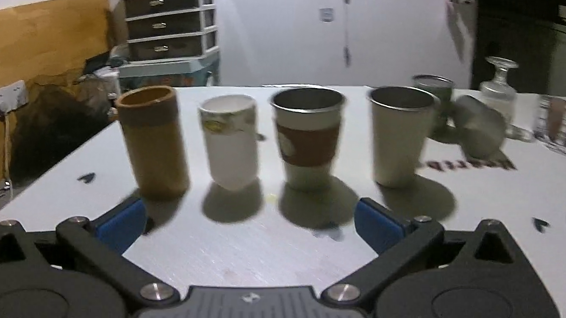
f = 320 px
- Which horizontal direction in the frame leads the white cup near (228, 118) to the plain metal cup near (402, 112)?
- right
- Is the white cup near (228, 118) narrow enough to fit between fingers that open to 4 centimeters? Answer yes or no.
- no
